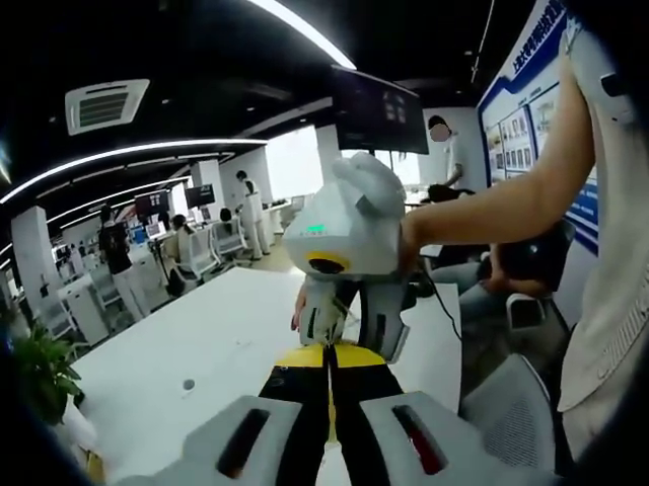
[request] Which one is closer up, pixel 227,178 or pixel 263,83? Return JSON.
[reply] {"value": "pixel 263,83"}
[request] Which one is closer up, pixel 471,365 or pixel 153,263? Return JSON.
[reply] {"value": "pixel 471,365"}
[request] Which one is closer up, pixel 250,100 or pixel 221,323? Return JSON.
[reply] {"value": "pixel 221,323"}
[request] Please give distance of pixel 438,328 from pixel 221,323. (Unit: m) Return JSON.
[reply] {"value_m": 0.7}
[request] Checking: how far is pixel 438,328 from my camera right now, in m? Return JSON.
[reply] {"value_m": 0.5}
